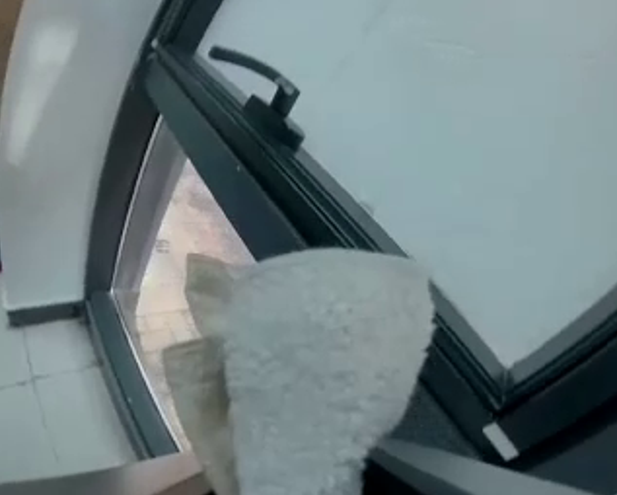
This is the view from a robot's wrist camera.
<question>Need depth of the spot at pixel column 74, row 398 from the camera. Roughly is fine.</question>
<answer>The range from the camera to the spot at pixel column 74, row 398 is 0.71 m.</answer>
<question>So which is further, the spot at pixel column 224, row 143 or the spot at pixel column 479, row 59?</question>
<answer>Of the spot at pixel column 224, row 143 and the spot at pixel column 479, row 59, the one with the larger depth is the spot at pixel column 224, row 143.</answer>
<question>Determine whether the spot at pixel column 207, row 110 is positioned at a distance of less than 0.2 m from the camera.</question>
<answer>No</answer>
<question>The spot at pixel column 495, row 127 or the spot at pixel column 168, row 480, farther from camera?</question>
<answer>From the camera's viewpoint, the farther of the spot at pixel column 495, row 127 and the spot at pixel column 168, row 480 is the spot at pixel column 495, row 127.</answer>
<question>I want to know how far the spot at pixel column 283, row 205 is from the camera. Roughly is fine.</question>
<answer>The depth of the spot at pixel column 283, row 205 is 0.30 m.</answer>
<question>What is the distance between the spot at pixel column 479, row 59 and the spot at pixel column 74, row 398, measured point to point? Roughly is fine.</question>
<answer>The segment joining the spot at pixel column 479, row 59 and the spot at pixel column 74, row 398 has a length of 1.18 m.</answer>
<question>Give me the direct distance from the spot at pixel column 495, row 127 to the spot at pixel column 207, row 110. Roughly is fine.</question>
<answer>The spot at pixel column 207, row 110 lies at a distance from the spot at pixel column 495, row 127 of about 0.36 m.</answer>
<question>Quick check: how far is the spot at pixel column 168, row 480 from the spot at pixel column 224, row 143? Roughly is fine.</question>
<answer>The direct distance between the spot at pixel column 168, row 480 and the spot at pixel column 224, row 143 works out to 0.37 m.</answer>
